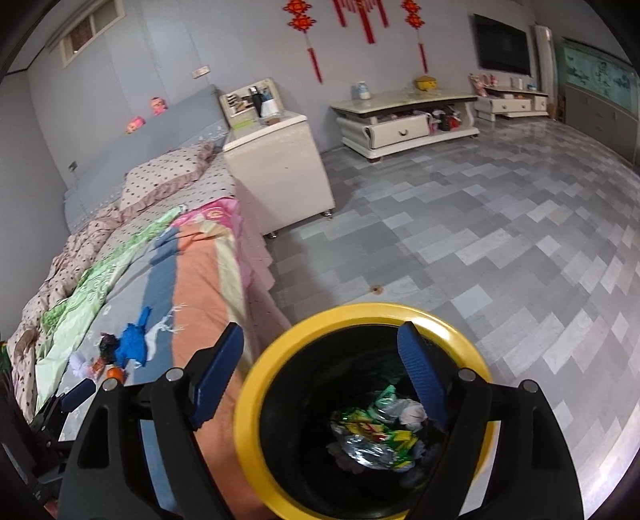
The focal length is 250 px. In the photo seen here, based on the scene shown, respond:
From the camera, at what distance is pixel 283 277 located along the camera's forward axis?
3.851 feet

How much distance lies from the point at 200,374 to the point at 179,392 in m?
0.011

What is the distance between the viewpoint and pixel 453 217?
1.159 m

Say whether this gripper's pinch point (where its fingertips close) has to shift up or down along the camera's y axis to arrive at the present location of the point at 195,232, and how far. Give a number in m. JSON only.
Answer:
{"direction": "up", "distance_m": 0.111}

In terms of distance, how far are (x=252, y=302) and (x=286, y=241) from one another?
807 millimetres

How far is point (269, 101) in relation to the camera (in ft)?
4.526

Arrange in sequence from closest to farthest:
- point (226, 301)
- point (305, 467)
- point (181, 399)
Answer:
1. point (181, 399)
2. point (305, 467)
3. point (226, 301)

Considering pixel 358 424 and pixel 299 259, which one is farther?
pixel 299 259

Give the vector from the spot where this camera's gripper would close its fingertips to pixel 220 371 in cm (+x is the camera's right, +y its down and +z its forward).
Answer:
(-4.2, 0.9, -4.2)

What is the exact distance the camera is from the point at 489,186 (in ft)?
4.180

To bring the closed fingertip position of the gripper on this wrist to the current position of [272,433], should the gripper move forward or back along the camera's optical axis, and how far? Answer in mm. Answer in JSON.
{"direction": "forward", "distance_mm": 113}

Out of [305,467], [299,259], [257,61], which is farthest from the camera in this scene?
[257,61]

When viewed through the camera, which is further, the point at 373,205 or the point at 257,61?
the point at 257,61

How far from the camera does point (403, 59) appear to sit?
6.015 ft

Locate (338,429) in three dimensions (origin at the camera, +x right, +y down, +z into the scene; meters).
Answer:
(0.030, 0.299, 0.361)

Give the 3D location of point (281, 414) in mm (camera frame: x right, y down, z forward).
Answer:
(-52, 200, 271)

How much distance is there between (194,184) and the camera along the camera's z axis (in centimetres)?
126.3

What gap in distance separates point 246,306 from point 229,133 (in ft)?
5.250

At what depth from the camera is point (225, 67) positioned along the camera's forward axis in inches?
60.50

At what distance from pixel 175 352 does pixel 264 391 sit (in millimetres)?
203

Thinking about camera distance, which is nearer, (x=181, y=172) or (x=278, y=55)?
(x=181, y=172)

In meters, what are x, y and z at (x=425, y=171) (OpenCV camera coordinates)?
(0.743, -0.639, 1.571)

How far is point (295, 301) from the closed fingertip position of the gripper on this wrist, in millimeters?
937

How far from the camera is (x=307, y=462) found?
0.296 metres

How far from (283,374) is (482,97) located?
138.40 inches

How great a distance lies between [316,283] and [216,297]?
682 mm

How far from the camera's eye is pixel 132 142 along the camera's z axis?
1478mm
